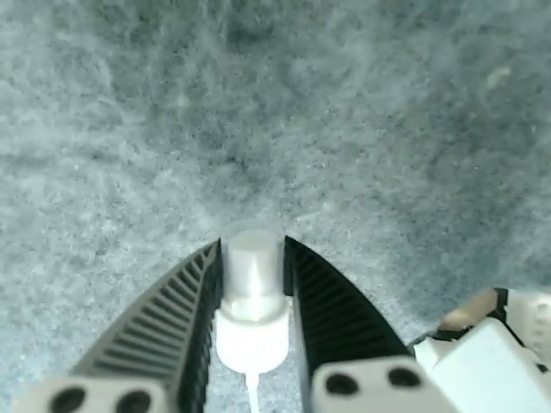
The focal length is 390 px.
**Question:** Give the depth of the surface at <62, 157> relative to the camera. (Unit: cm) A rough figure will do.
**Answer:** 14

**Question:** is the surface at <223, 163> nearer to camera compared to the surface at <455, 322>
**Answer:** Yes

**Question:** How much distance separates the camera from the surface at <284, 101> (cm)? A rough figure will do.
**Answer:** 14

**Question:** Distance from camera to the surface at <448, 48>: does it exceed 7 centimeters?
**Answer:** Yes

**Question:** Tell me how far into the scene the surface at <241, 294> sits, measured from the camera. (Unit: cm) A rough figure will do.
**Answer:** 13

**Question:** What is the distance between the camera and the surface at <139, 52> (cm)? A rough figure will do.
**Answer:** 13

